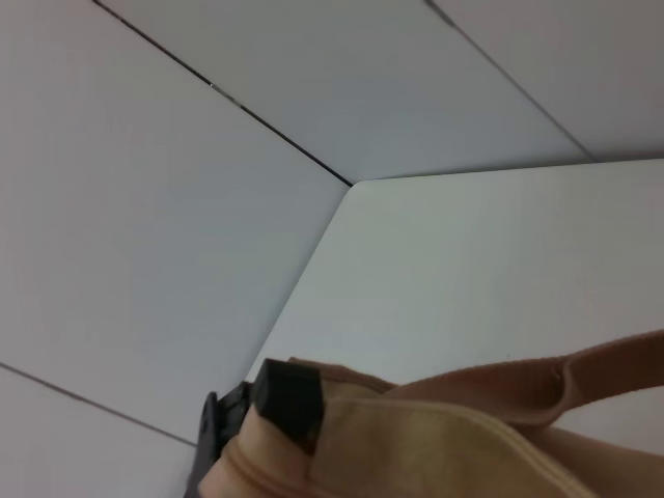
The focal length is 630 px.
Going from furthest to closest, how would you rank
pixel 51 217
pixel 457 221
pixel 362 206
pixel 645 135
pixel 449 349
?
pixel 362 206 → pixel 51 217 → pixel 457 221 → pixel 449 349 → pixel 645 135

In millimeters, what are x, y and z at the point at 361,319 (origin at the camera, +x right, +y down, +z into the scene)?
(24, 72, 660)

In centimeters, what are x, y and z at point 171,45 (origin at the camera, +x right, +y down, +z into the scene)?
(-18.7, -23.0, 70.9)

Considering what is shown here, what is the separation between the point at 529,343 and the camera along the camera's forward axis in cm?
46.2

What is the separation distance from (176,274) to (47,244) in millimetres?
146

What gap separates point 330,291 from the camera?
747 mm

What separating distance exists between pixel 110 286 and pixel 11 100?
0.741 feet

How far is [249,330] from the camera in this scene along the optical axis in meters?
0.81

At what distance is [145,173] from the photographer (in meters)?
0.74

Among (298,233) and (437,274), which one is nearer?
(437,274)

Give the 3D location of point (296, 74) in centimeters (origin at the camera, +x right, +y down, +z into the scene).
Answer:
(-4.3, -17.6, 62.9)

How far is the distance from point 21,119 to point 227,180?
0.764ft

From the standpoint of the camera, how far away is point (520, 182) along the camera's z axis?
568mm

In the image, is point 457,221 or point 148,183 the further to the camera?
point 148,183

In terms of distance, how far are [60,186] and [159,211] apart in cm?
10.9

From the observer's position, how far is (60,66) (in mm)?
691

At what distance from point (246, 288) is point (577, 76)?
1.623 feet

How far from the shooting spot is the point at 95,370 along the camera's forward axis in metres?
0.73

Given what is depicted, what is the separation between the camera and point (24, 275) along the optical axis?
690mm

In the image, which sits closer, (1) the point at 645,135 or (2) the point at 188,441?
(1) the point at 645,135

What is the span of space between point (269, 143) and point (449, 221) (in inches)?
11.37

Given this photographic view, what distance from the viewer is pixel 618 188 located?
0.47 metres

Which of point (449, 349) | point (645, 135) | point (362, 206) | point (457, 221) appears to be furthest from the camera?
point (362, 206)
